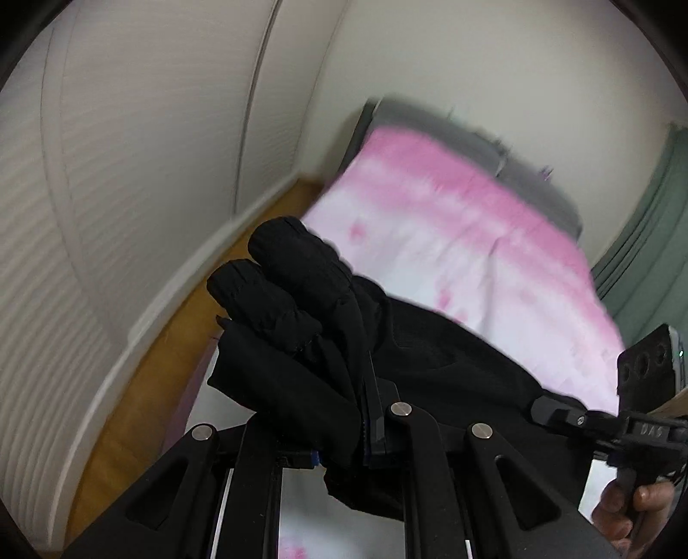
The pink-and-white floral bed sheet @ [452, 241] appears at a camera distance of 28in.
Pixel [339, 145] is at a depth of 70in.
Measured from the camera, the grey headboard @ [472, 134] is 54in away.
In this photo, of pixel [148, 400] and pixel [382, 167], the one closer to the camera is pixel [148, 400].
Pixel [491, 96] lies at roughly 50in from the camera.
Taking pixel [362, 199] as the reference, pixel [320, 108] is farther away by 35in.
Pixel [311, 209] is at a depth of 24in.
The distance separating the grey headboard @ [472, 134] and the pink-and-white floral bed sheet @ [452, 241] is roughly 49in.
